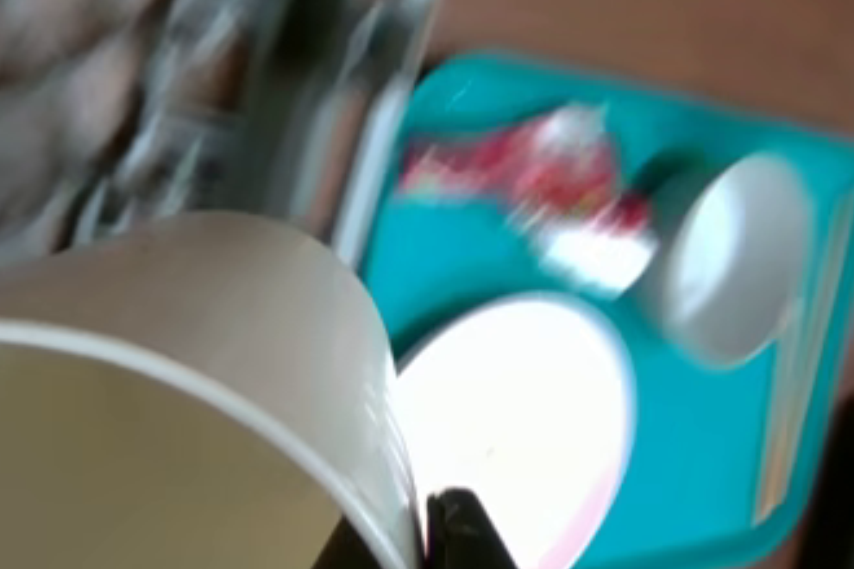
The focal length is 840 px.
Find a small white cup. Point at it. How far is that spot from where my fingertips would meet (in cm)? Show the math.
Where the fingertips would meet: pixel (408, 525), depth ≈ 9.5 cm
Small white cup: pixel (733, 223), depth ≈ 50.8 cm
Ahead = object depth − fingertip depth = 50.8 − 9.5 = 41.3 cm
Right of the fingertips ≈ 19.3 cm
Down from the fingertips ≈ -3.7 cm
Total distance = √(ahead² + right² + down²) = √(41.3² + 19.3² + (-3.7)²) = 45.7 cm
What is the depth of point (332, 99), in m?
0.278
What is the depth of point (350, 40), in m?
0.279
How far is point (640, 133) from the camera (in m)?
0.470
